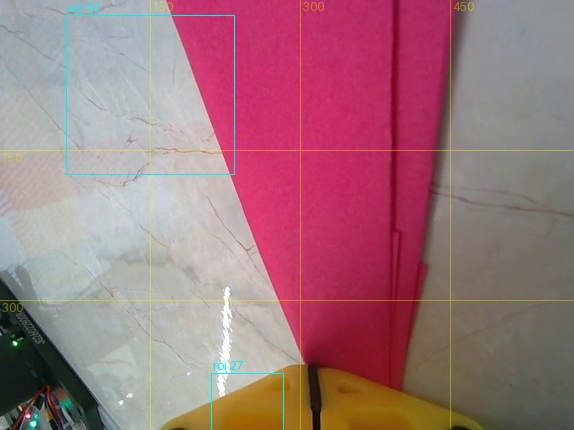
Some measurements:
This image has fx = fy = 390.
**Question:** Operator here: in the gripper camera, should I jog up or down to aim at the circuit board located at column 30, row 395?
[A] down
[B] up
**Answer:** A

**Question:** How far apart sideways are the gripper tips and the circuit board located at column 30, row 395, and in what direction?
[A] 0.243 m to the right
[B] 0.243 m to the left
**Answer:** B

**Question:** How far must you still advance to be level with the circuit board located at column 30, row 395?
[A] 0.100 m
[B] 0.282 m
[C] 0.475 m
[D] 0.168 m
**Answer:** D

